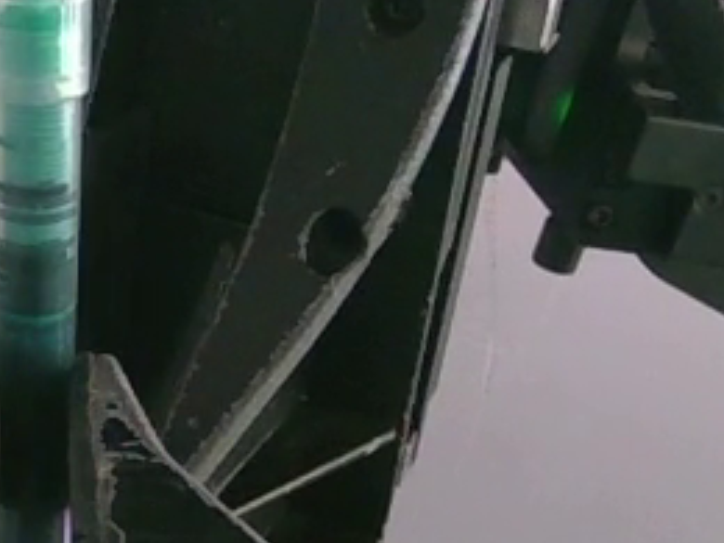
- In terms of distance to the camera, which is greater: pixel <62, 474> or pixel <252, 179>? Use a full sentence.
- Measured from the camera, the farther of pixel <62, 474> and pixel <252, 179> is pixel <252, 179>.
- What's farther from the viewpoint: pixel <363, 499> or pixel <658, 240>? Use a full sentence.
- Of pixel <363, 499> and pixel <658, 240>, the one sitting further away is pixel <658, 240>.
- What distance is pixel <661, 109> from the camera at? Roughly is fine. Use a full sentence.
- The camera sees pixel <661, 109> at a depth of 0.27 meters.
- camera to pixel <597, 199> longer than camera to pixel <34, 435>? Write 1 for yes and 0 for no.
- 1
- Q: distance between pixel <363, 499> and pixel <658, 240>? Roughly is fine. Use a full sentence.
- The estimated distance from pixel <658, 240> to pixel <363, 499> is 0.11 meters.
